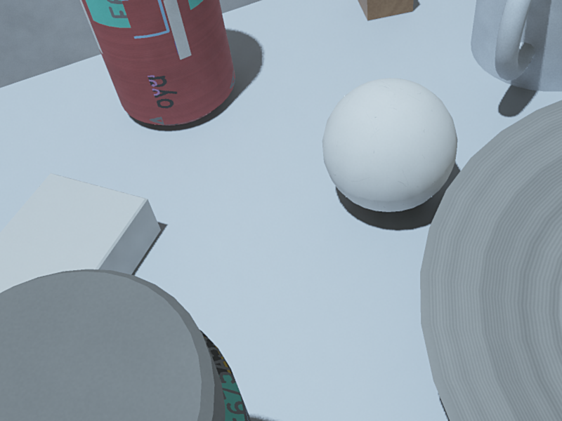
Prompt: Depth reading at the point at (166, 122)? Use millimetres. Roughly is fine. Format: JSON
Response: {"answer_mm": 330}

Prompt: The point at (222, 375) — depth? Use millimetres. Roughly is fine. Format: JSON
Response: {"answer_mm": 135}

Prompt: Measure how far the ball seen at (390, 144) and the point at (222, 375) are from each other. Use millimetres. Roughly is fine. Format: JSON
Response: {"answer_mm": 135}

